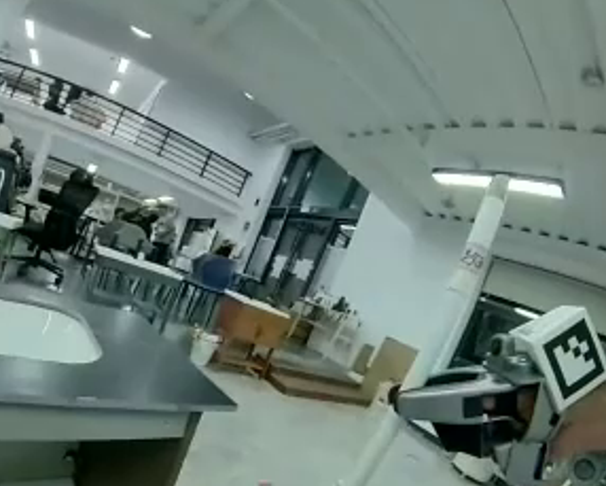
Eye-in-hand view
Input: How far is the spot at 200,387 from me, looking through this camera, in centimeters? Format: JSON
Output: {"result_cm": 45.2}
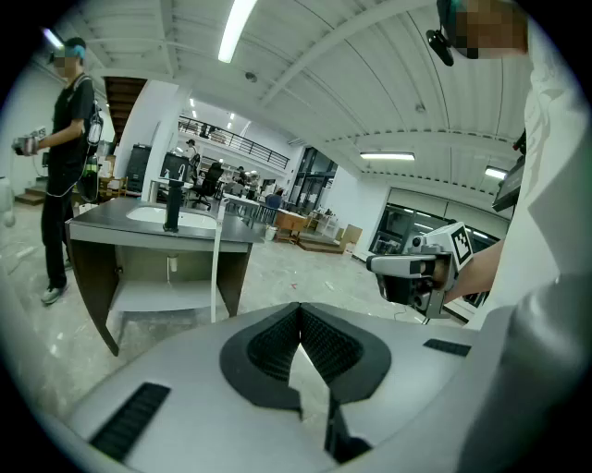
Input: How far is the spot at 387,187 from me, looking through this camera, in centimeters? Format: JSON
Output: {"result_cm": 375.3}
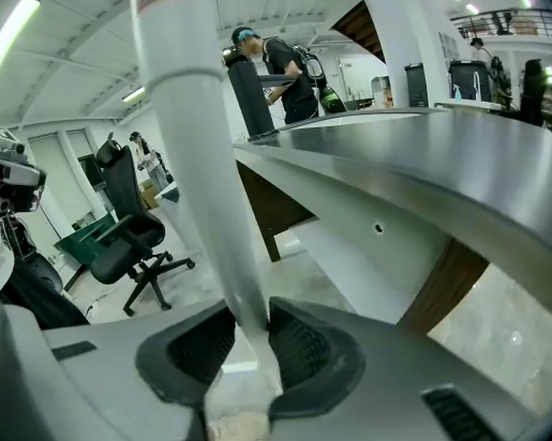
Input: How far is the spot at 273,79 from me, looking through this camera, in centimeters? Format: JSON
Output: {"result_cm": 27.3}
